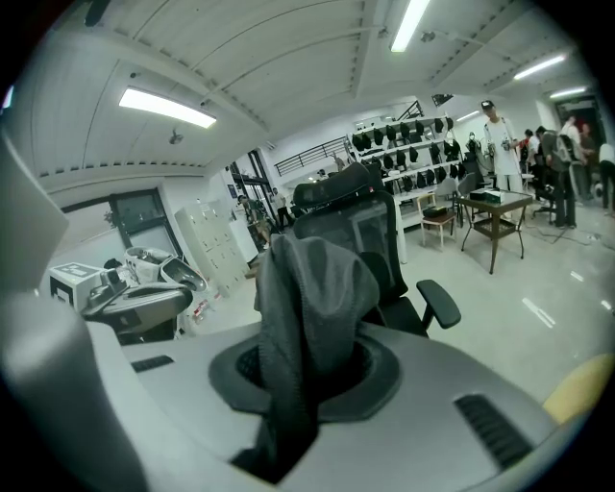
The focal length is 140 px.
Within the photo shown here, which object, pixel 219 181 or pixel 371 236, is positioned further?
pixel 219 181

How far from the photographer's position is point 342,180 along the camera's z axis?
605mm

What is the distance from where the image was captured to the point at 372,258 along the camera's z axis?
2.277 ft

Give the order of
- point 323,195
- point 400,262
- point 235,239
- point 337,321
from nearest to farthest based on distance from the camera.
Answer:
1. point 337,321
2. point 323,195
3. point 400,262
4. point 235,239

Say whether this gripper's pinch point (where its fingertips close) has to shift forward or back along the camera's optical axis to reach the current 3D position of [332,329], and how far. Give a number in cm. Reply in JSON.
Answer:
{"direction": "back", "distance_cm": 3.2}

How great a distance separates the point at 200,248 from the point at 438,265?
11.365ft

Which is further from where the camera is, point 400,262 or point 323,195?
point 400,262

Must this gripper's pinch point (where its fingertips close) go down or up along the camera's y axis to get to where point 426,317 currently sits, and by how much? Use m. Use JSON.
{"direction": "down", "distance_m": 0.258}

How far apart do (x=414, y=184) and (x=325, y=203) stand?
2.331 m

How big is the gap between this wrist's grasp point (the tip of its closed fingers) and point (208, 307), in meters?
2.830

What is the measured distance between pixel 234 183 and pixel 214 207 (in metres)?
1.990

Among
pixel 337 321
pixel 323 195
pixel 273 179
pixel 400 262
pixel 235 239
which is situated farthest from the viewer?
pixel 273 179

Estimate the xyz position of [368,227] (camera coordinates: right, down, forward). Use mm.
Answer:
(296, -82, 683)

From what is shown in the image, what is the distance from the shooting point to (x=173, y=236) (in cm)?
224.3

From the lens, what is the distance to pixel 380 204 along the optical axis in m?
0.643

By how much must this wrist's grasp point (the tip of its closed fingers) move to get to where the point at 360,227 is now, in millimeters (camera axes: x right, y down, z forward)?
(267, -136, 589)

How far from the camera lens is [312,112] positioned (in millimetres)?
2288

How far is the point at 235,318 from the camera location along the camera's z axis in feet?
5.796

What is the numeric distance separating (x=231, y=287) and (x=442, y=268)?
3.295 meters

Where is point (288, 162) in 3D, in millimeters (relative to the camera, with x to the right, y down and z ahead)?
(-716, -2971, 4907)

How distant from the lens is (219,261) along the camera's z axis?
2496 millimetres

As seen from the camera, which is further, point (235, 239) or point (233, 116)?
point (235, 239)

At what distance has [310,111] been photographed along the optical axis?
2275mm

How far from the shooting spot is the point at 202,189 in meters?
2.886

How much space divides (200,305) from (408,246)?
3400 millimetres

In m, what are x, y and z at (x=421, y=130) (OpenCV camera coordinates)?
(1.817, -1.831, 1.622)

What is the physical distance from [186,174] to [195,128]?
1.249 metres
